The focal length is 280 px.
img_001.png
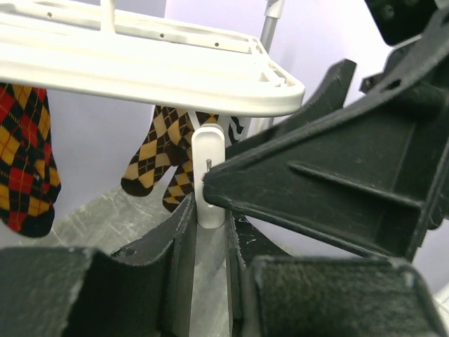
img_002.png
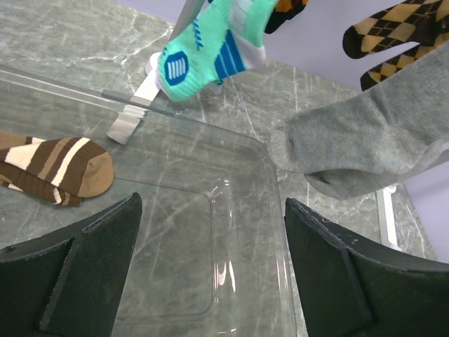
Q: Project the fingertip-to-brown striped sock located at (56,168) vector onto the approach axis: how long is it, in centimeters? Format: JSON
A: {"value_cm": 12.9}
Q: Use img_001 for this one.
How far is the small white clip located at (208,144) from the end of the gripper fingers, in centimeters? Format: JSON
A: {"value_cm": 4.1}
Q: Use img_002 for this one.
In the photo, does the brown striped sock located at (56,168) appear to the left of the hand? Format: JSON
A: {"value": true}
